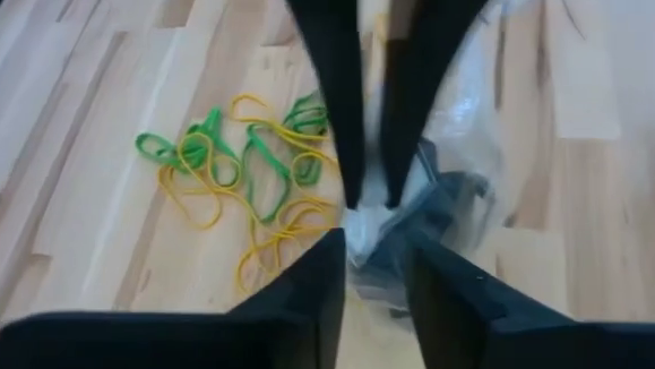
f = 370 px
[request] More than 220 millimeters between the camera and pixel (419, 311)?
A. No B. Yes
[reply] A
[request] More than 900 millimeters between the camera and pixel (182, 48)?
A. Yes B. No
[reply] B
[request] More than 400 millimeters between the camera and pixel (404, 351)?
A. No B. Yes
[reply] A
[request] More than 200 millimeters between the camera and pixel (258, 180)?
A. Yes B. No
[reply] A
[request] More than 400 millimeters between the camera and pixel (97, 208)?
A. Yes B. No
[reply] B
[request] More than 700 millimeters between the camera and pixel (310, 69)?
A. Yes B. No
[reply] B
